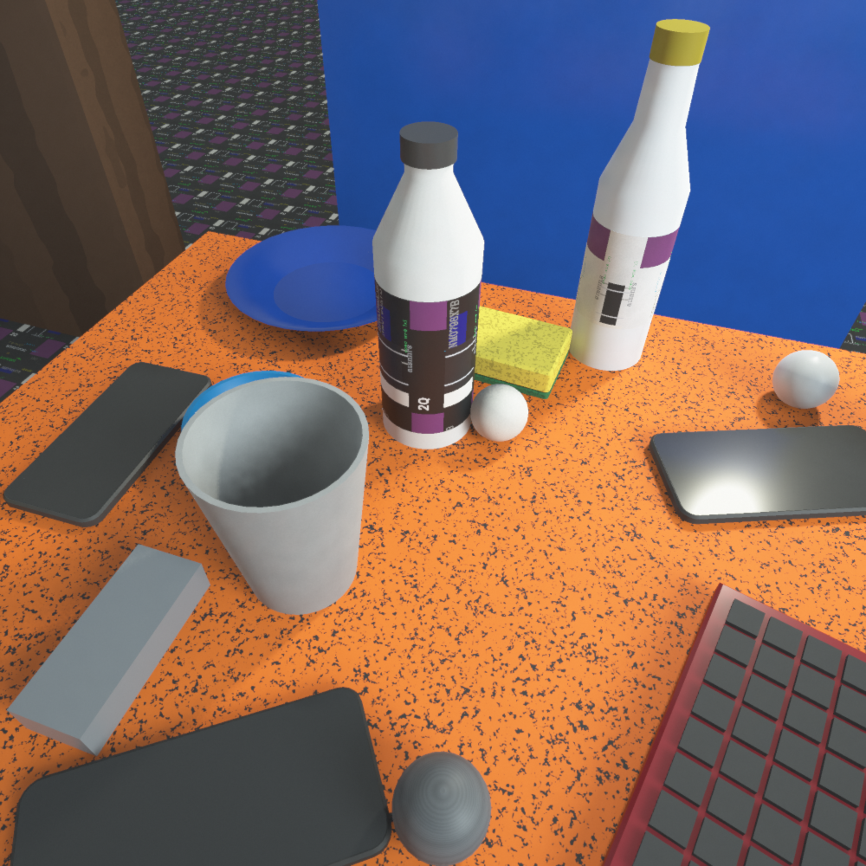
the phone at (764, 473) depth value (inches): 17
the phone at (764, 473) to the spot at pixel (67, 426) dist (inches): 19
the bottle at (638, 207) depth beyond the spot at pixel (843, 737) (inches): 5
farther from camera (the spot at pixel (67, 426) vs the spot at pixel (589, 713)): spot at pixel (67, 426)
